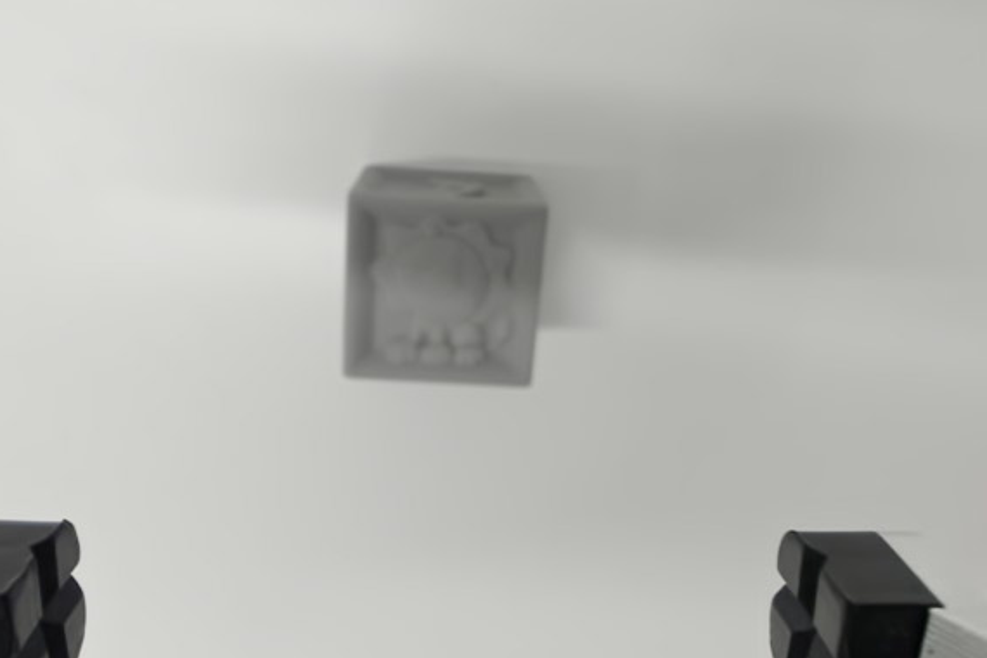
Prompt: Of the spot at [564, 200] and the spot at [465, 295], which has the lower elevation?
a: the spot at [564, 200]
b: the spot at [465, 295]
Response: a

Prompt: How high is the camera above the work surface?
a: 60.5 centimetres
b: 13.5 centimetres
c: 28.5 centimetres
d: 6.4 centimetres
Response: c

